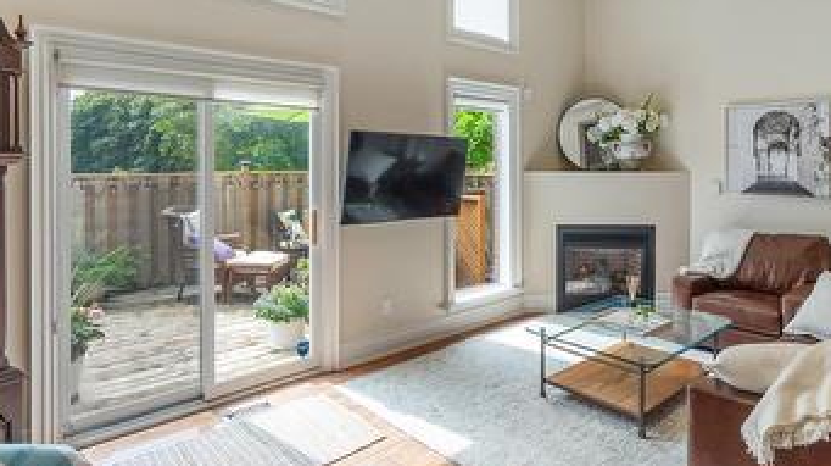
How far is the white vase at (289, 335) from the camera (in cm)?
386.7
